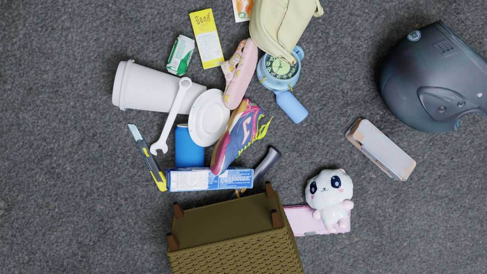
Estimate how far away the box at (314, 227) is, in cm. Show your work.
Edges: (291, 227), (349, 222)
Actual size across the view: about 17.2 cm
Apparent size = sqrt((349 - 291)^2 + (227 - 222)^2) = 58 px
Focal length: about 350 px
Depth = focal length * actual size / apparent size = 350 * 17.2 / 58 = 103.8 cm
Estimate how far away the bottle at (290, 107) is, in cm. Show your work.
Edges: (274, 91), (301, 121)
Actual size across the view: about 11.3 cm
Apparent size = sqrt((301 - 274)^2 + (121 - 91)^2) = 40 px
Depth = focal length * actual size / apparent size = 350 * 11.3 / 40 = 98.9 cm
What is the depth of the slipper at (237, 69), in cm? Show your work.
Edges: (251, 38), (223, 101)
Actual size across the view: about 18.2 cm
Apparent size = sqrt((251 - 223)^2 + (101 - 38)^2) = 69 px
Depth = focal length * actual size / apparent size = 350 * 18.2 / 69 = 92.3 cm
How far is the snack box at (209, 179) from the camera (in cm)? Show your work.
Edges: (166, 180), (253, 177)
Actual size across the view: about 22.7 cm
Apparent size = sqrt((253 - 166)^2 + (180 - 177)^2) = 87 px
Depth = focal length * actual size / apparent size = 350 * 22.7 / 87 = 91.3 cm
